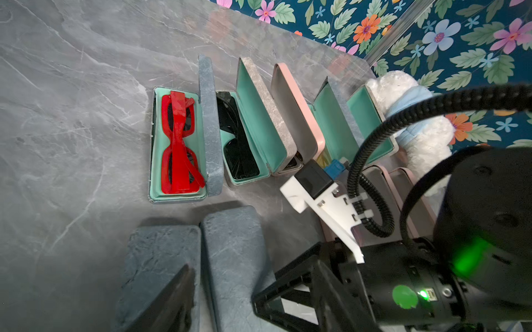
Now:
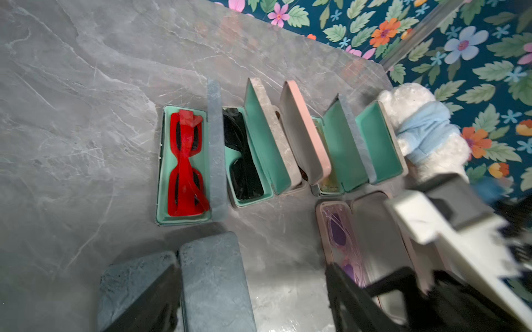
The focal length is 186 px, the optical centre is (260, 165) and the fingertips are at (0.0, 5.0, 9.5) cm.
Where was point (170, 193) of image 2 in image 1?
[164, 171]
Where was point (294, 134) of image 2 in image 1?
[286, 115]
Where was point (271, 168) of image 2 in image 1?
[265, 147]
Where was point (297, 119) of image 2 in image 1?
[289, 100]
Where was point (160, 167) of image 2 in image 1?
[152, 145]
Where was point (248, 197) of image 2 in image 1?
[244, 175]
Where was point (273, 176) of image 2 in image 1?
[268, 155]
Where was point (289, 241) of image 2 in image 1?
[288, 220]
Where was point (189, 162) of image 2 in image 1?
[182, 142]
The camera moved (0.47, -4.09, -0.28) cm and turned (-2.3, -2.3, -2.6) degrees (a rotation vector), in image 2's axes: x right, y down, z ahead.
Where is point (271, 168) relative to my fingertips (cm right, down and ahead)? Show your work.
Match in image 1: (265, 147)
Lens distortion: small
Corrected for the turn = (265, 147) rotated by (2.3, 2.3, 2.6) degrees = (274, 140)
Shift in y = 140 − 168 = -28 px
Pixels from centre = 140 − 165 = -25 px
Depth = (focal length × move down − pixels from centre × move ahead) ÷ shift = (186 × (-4.09) − (-25) × (-0.28)) ÷ (-28) = (-760.74 − 7) ÷ (-28) = -767.74 ÷ (-28) = 27.4 cm
Right of the camera = (x − centre x) × depth ÷ focal length = (271 − 260) × 27.4 ÷ 186 = 1.6 cm
Down from the camera = (y − centre y) × depth ÷ focal length = (168 − 165) × 27.4 ÷ 186 = 0.4 cm
From the fingertips = (right, down, depth) − fingertips = (1.6, 0.4, 27.4) − (0.0, 5.0, 9.5) = (1.6, -4.6, 17.9) cm
Would closing now pinch that exact spot? no
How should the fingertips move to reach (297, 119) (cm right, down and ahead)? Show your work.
Match in image 1: (289, 100)
Lens distortion: small
Corrected for the turn = (289, 100) rotated by (2.3, 2.3, 2.6) degrees = (300, 93)
Shift in y = 93 − 119 = -26 px
Pixels from centre = 93 − 165 = -72 px
Depth = (focal length × move down − pixels from centre × move ahead) ÷ shift = (186 × (-4.09) − (-72) × (-0.28)) ÷ (-26) = (-760.74 − 20.16) ÷ (-26) = -780.9 ÷ (-26) = 30.0 cm
Right of the camera ≈ 6.0 cm
Down from the camera ≈ -7.0 cm
From the fingertips = (right, down, depth) − fingertips = (6.0, -7.0, 30.0) − (0.0, 5.0, 9.5) = (6.0, -12.0, 20.5) cm
Would closing now pinch that exact spot? no
